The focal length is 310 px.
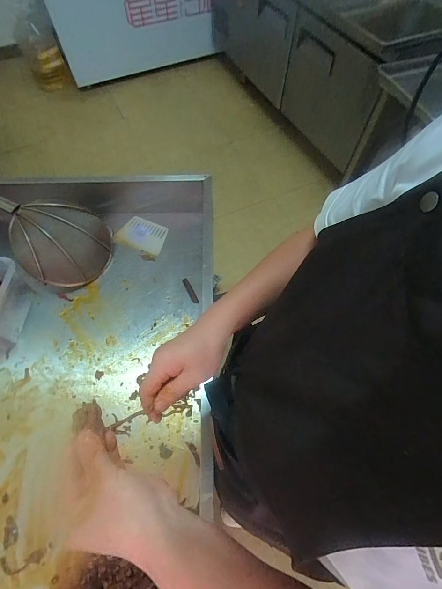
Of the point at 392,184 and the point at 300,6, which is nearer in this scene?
the point at 392,184

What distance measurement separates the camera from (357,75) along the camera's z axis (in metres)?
1.15

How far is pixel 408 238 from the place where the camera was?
225 millimetres

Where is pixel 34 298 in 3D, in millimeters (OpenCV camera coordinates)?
(-545, 10, 900)

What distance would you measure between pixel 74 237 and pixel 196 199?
391 mm

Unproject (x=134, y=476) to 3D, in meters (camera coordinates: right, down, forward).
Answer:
(-0.080, 0.168, 0.284)

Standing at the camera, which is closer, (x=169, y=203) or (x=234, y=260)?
(x=169, y=203)

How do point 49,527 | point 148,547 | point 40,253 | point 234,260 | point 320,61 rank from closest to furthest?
point 148,547 < point 49,527 < point 40,253 < point 320,61 < point 234,260

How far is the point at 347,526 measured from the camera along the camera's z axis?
0.19m

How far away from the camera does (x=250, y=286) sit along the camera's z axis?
1.322 ft

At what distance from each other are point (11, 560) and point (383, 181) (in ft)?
3.08

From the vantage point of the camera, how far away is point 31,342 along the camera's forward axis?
847mm

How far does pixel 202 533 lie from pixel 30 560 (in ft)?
2.04

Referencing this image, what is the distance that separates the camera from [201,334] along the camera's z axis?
1.174 ft

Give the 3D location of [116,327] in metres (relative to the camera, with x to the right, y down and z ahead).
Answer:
(-0.295, 0.094, 0.867)

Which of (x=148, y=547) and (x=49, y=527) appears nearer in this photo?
(x=148, y=547)

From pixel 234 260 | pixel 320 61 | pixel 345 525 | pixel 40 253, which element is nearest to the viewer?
pixel 345 525

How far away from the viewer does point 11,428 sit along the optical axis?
0.74 meters

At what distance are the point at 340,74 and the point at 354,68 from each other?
0.06 m

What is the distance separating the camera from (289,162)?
5.160ft

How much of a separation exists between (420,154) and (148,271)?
0.80 m

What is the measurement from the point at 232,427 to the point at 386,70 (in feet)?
3.59

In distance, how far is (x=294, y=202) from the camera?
161.2 centimetres
